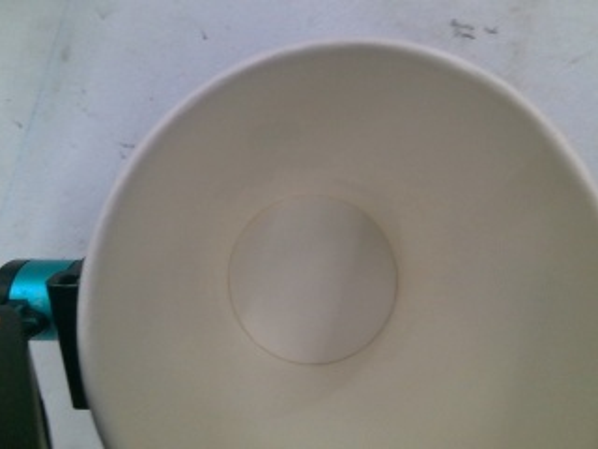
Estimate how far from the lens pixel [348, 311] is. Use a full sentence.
Pixel [348, 311] is at a depth of 114 mm.
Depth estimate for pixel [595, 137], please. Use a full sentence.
The distance from the camera to pixel [595, 137] is 140 mm.
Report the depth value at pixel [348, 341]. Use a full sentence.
Pixel [348, 341] appears at a camera distance of 110 mm.
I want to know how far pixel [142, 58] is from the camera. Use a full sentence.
The camera sees pixel [142, 58] at a depth of 137 mm.
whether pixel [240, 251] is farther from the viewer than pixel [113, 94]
No
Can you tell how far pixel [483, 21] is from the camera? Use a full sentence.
The camera sees pixel [483, 21] at a depth of 142 mm.
